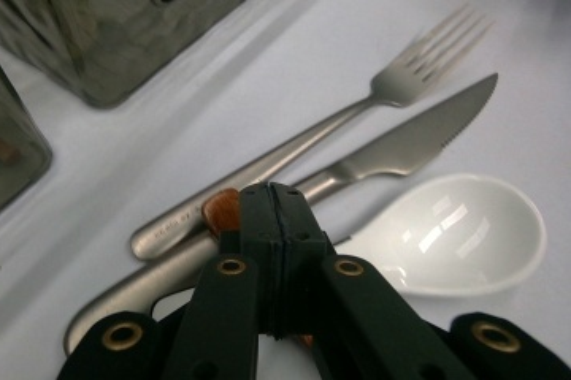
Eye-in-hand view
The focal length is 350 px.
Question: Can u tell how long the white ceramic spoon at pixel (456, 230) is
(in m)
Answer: 0.072 metres.

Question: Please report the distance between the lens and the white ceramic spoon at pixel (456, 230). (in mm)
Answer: 127 millimetres.

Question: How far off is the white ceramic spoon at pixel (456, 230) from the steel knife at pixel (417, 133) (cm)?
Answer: 5.0 centimetres.

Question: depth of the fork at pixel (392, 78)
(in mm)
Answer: 171 millimetres.

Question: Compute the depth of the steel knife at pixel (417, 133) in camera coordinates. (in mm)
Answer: 155 millimetres.

